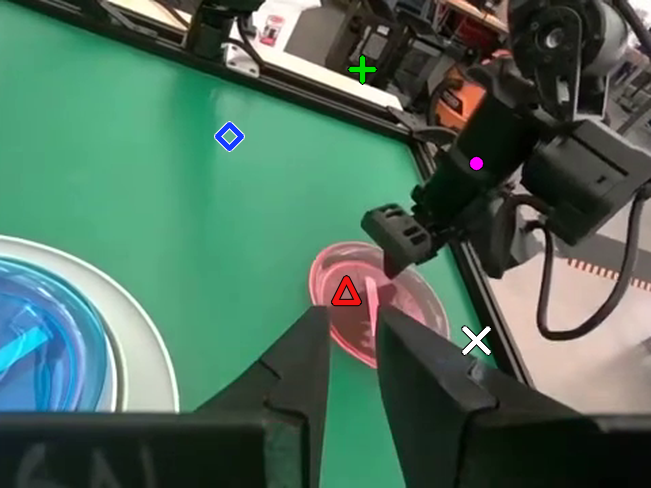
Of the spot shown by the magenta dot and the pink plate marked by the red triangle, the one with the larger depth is the pink plate marked by the red triangle.
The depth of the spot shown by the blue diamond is 53.7cm.
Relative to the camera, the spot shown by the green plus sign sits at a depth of 280.8cm.
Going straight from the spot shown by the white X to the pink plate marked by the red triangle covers 16.7cm.
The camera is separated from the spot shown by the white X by 47.7cm.
